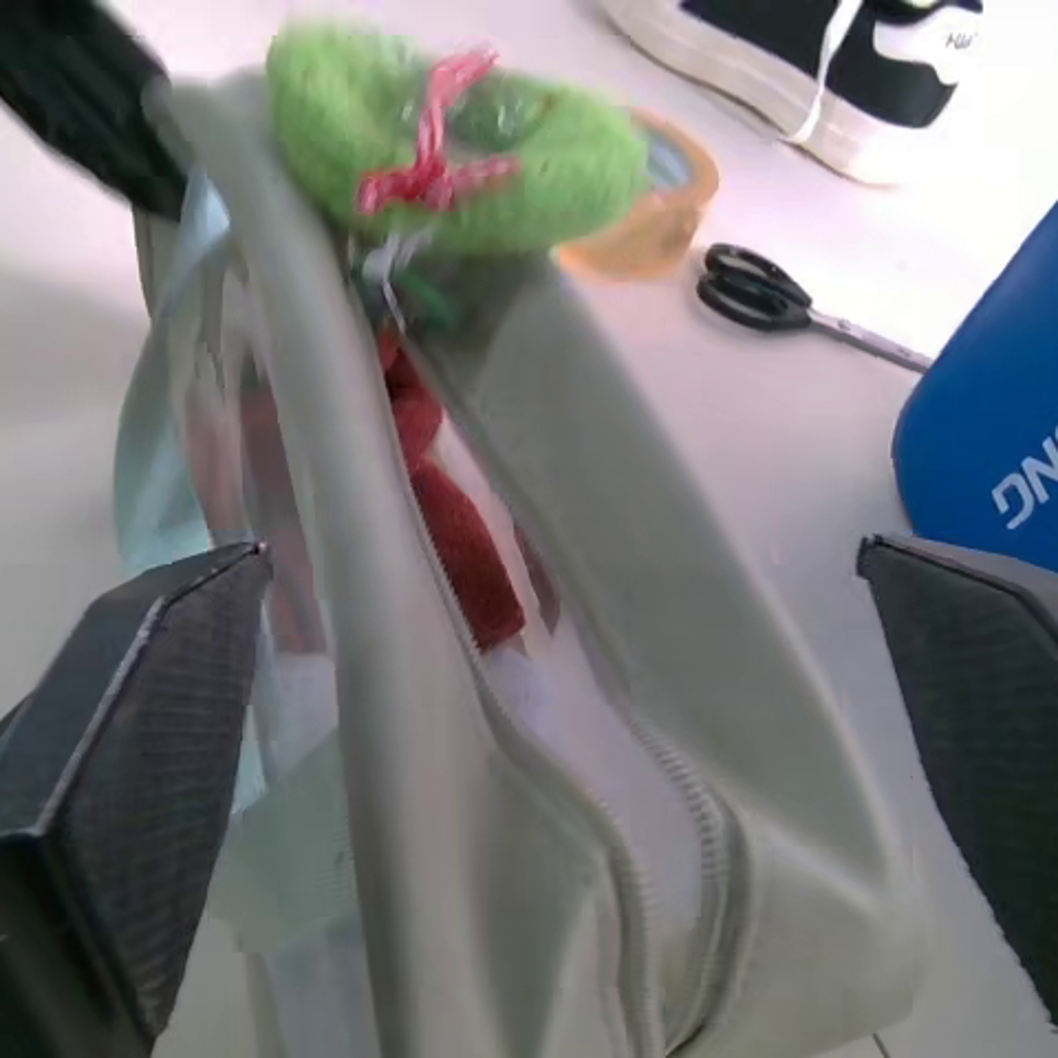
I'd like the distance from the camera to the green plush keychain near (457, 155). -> 6.5 inches
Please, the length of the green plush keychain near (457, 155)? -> 2.8 inches
